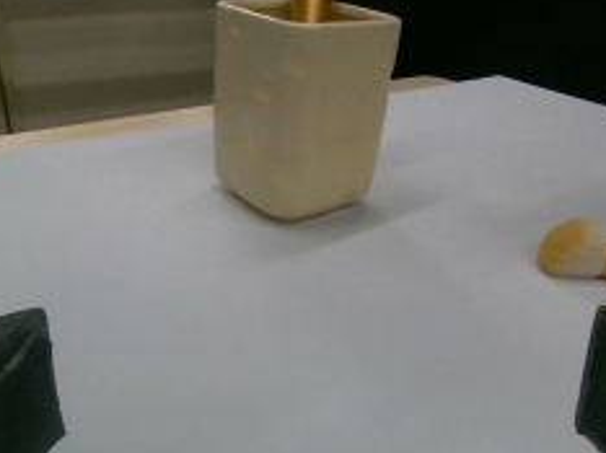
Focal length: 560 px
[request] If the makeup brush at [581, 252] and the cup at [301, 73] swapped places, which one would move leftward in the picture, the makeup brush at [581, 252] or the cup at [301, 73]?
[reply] the makeup brush
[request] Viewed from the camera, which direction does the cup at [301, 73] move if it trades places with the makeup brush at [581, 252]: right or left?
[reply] right
